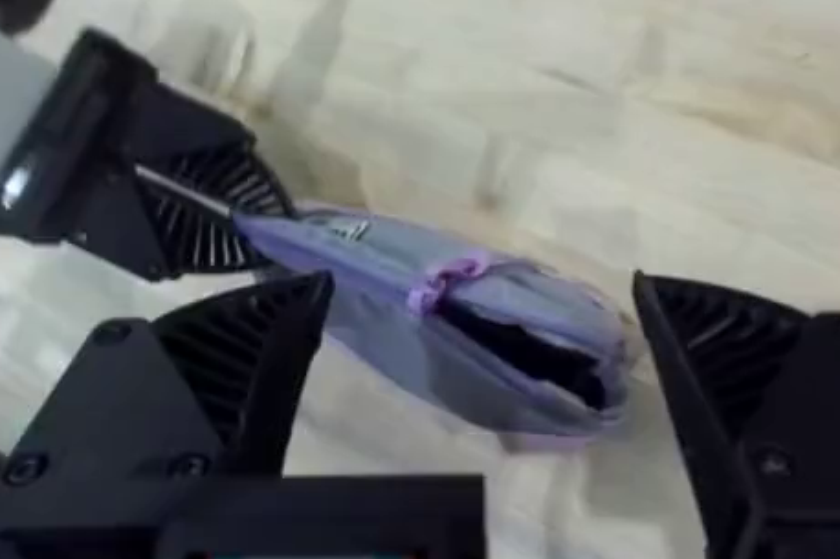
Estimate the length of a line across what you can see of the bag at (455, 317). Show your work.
Actual size ≈ 20.1 cm
Opposite edges: (256, 216), (625, 404)
Size in the image = √((625 − 256)² + (404 − 216)²) = 414 px
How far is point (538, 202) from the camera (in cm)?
38.2
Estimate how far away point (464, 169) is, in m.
0.398
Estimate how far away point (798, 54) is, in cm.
35.5
